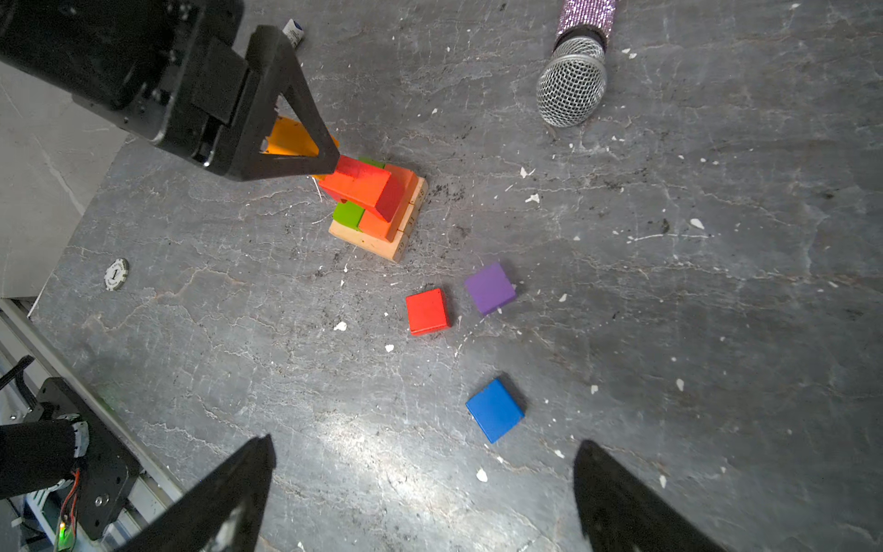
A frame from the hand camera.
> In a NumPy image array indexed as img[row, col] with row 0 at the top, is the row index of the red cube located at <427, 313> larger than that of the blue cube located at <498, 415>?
No.
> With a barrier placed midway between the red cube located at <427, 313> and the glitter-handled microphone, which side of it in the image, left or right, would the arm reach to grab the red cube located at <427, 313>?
Left.
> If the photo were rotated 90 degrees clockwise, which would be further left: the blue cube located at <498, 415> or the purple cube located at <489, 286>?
The blue cube.
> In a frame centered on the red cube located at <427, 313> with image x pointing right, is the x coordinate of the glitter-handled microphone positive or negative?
Positive.
